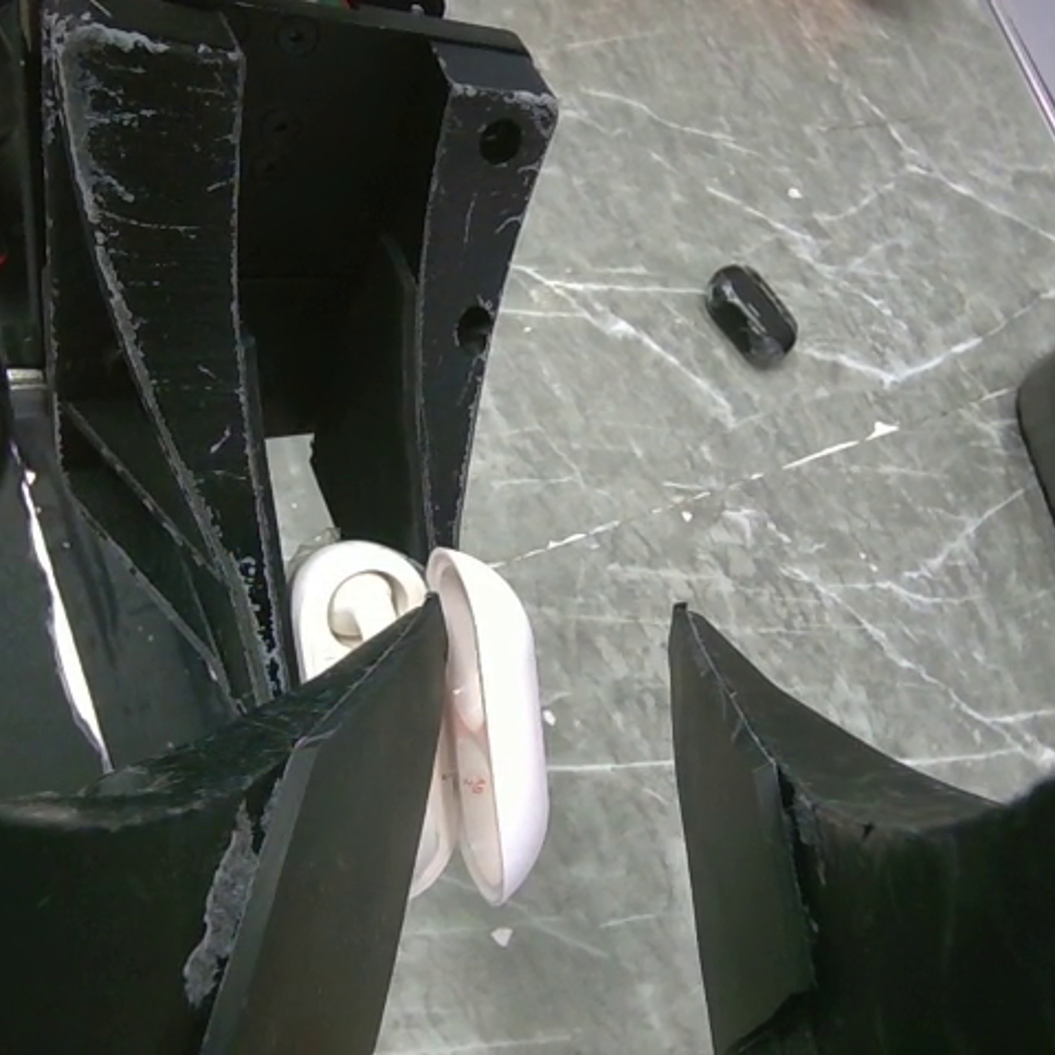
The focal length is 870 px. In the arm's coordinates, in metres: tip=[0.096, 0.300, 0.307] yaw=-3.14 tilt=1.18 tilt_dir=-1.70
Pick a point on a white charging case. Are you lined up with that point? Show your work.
White charging case: at (489, 796)
Spot straight below the gripper: (548, 631)
Gap right in the image ≈ -0.008 m
Gap up in the image ≈ -0.028 m
Image right, in the arm's axes = (cos(yaw), sin(yaw)) = (cos(-3.14), sin(-3.14)) = (-1.000, -0.002)
Image up, in the arm's axes = (-sin(yaw), cos(yaw)) = (0.002, -1.000)
Move = gap right × image right + gap up × image up = -0.008 × (-1.000, -0.002) + (-0.028) × (0.002, -1.000) = (0.008, 0.028) m
Goal = tip + move = (0.096, 0.300) + (0.008, 0.028) = (0.104, 0.328) m
Distance to move = √(0.008² + 0.028²) = 0.029 m
Lined up (within 0.02 m)? 0.029 ≥ 0.02, so no
